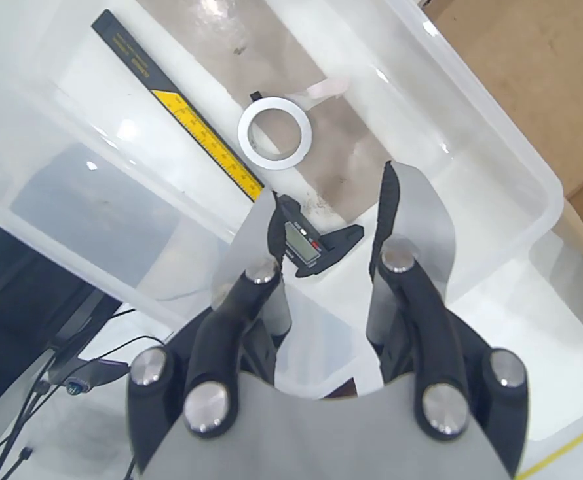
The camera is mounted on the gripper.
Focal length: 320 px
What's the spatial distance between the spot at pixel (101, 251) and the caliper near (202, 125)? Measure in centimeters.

approximately 9.9 cm

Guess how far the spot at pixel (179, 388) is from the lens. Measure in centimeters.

approximately 7.6 cm

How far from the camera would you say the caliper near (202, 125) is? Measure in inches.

approximately 8.4 in

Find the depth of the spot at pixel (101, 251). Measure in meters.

approximately 0.184 m

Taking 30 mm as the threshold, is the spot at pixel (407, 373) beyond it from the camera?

yes

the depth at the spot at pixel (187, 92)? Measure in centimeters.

approximately 21.0 cm

